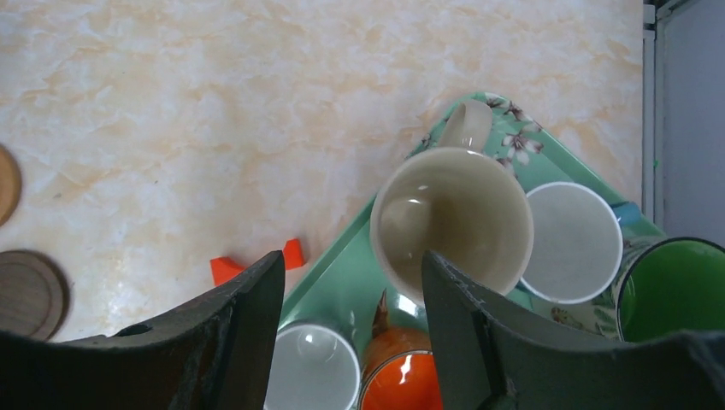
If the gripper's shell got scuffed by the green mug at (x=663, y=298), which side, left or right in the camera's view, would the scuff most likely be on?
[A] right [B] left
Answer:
A
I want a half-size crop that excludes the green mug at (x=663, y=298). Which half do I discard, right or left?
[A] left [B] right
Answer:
B
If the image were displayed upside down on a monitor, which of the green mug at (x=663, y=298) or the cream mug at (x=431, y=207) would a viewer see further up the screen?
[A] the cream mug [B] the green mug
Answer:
B
